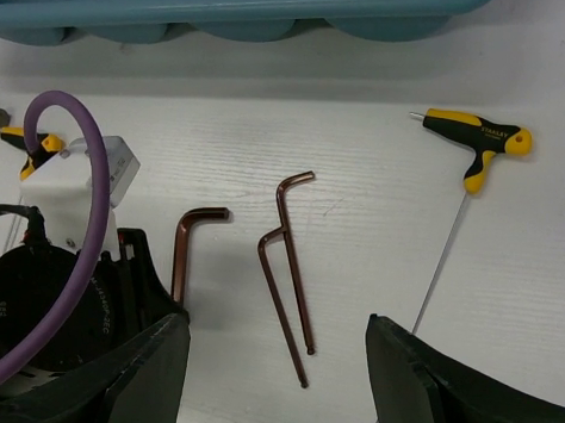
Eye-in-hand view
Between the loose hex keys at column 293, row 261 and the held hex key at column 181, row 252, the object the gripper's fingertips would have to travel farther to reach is the held hex key.
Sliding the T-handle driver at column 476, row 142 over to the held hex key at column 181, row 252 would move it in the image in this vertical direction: down.
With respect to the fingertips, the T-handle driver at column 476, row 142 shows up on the right side of the frame.
